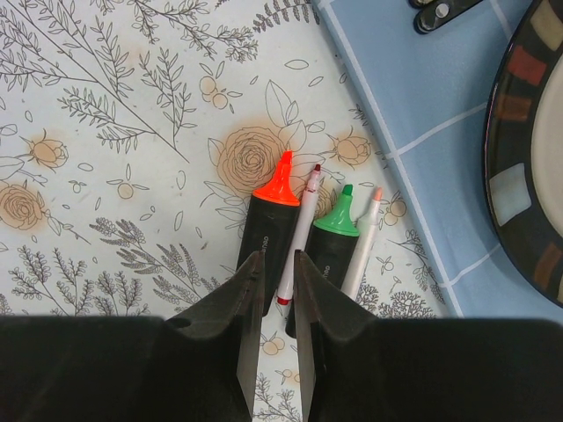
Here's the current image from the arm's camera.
TCP to the dark plate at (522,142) along tool axis ... 6.1 cm
forward reach from the fingertips to the slim white pen at (310,200) ... 4.9 cm
